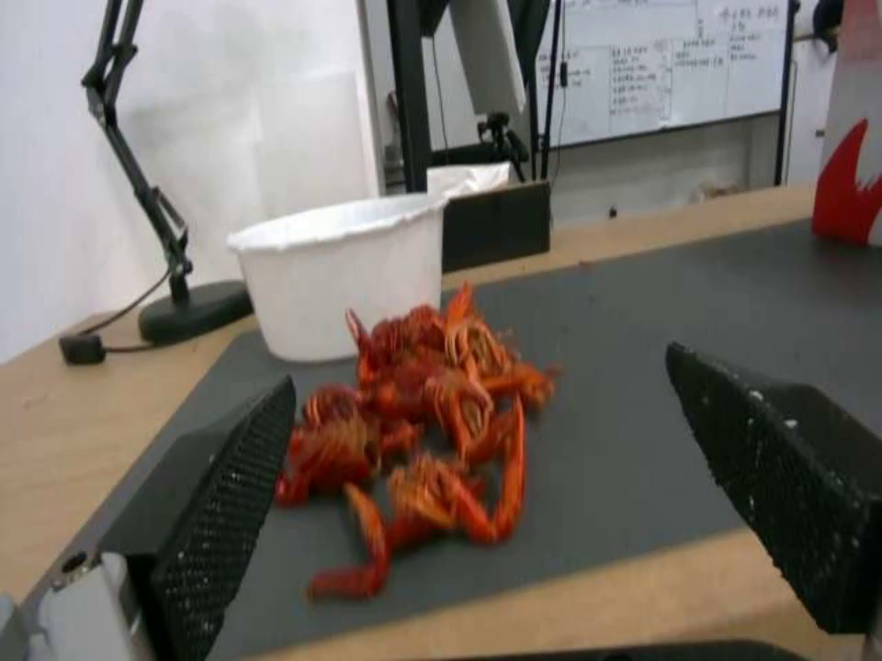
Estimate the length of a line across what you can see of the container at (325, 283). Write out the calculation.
Actual size ~ 18.1 cm
Edges: (250, 297), (440, 262)
Size in pixels = sqrt((440 - 250)**2 + (297 - 262)**2) = 193 px
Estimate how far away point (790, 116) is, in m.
2.570
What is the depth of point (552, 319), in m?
0.427
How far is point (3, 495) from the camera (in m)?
0.309
